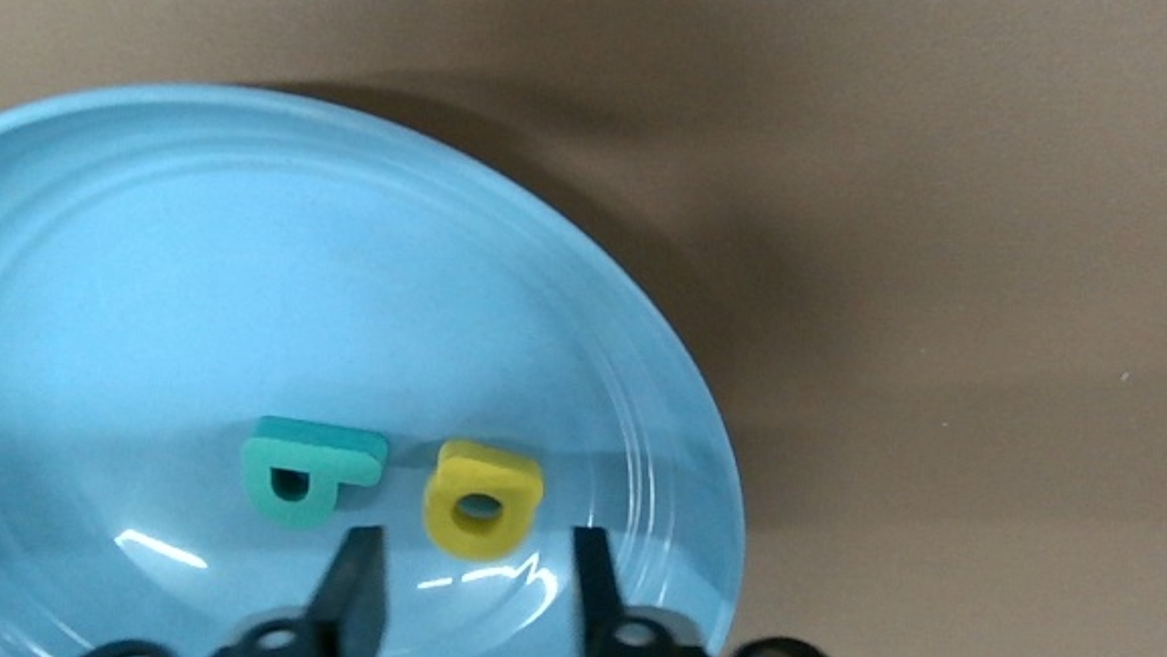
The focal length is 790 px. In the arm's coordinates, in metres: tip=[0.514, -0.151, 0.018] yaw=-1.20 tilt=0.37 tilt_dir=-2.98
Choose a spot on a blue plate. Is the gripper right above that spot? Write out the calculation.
Blue plate: pixel (120, 274)
Spot straight below the gripper: (484, 520)
Error right in the picture ≈ -0.077 m
Error up in the picture ≈ 0.057 m
Picture right, in the arm's axes = (cos(yaw), sin(yaw)) = (cos(-1.20), sin(-1.20)) = (0.362, -0.932)
Picture up, in the arm's axes = (-sin(yaw), cos(yaw)) = (0.932, 0.362)
Move = error right × picture right + error up × picture up = -0.077 × (0.362, -0.932) + 0.057 × (0.932, 0.362) = (0.025, 0.092) m
Target = tip + move = (0.514, -0.151) + (0.025, 0.092) = (0.539, -0.059) m
Length of the move = √(0.025² + 0.092²) = 0.095 m
Lined up (within 0.02 m)? 0.095 ≥ 0.02, so no
